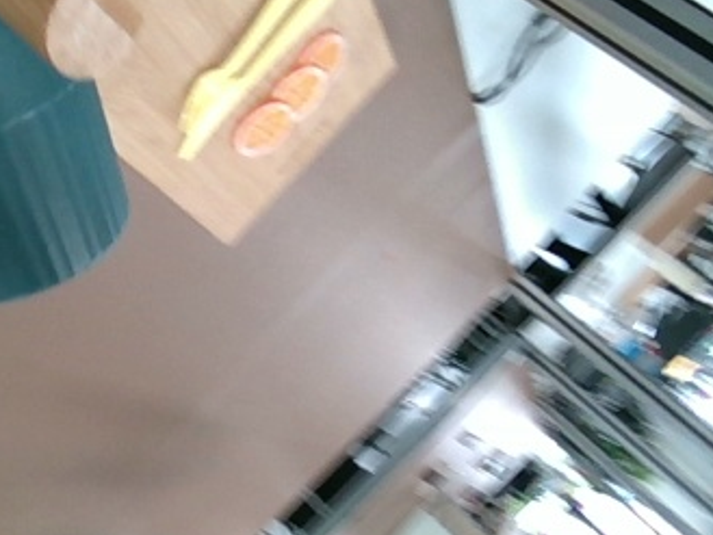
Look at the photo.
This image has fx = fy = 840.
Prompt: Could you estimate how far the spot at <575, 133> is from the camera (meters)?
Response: 1.495

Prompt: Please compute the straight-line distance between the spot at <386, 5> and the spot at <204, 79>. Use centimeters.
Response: 23.5

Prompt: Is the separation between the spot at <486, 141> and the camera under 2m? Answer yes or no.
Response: yes

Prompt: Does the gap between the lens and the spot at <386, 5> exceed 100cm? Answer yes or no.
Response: no

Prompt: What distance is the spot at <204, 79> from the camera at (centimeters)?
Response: 64.0

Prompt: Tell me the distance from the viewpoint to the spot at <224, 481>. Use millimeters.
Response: 1376

